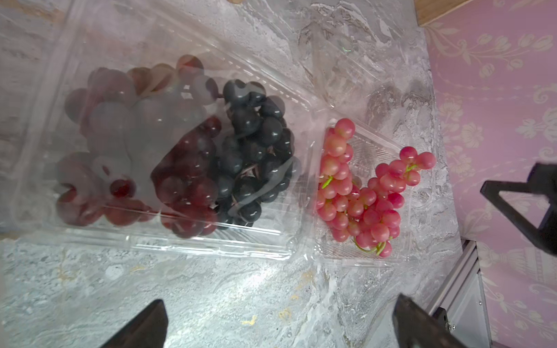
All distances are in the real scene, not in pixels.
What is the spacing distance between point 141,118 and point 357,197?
224 mm

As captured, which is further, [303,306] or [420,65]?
[420,65]

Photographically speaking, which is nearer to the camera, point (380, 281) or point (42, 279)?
point (42, 279)

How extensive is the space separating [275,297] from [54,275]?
0.18 m

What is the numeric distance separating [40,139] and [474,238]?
2.532 feet

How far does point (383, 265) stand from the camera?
1.143 feet

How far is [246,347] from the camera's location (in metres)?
0.22

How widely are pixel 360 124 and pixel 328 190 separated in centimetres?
14.3

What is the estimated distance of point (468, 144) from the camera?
0.51 m

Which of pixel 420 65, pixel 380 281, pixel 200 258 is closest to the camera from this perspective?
pixel 200 258

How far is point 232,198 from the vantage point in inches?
6.92

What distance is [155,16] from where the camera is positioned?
18.8 cm

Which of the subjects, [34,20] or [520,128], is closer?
[34,20]

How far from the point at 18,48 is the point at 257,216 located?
0.603ft

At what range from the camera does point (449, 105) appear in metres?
0.51

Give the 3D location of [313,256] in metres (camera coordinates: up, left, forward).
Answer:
(-0.092, -0.041, 0.272)

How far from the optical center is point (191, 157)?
140mm

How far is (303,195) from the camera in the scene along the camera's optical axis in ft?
0.88

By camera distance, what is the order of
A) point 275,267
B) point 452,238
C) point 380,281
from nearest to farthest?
point 275,267
point 380,281
point 452,238

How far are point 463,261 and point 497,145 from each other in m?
0.24

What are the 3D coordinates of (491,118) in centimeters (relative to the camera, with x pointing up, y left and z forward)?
(10.5, -43.3, 46.6)

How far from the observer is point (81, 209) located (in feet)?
0.35

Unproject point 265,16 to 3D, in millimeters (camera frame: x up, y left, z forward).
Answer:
(156, 13, 247)
